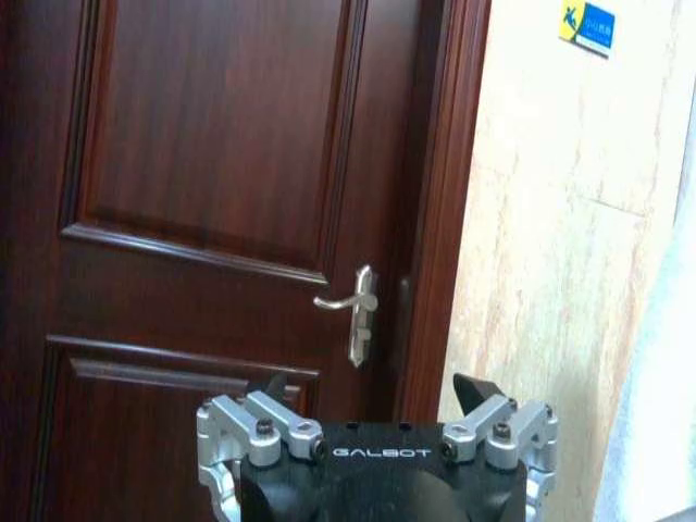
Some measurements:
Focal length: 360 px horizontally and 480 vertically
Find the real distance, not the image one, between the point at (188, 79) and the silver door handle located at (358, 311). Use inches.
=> about 17 in
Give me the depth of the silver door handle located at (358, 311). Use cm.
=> about 68 cm
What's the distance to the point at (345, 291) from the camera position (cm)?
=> about 69 cm
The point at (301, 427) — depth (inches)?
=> about 5 in
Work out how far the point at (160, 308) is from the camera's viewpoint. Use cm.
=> about 61 cm
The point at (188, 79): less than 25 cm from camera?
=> nope
